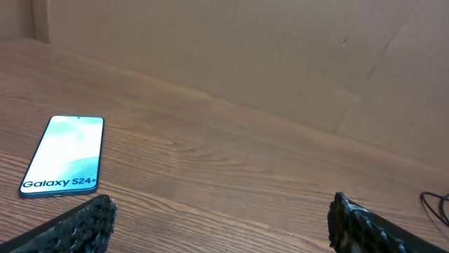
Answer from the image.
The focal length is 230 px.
### What's the left-right separation from the fingertips to the phone located at [63, 171]?
19.7 cm left.

### The phone located at [63, 171] — how far ahead of the fingertips along the approach axis?
15.3 cm.

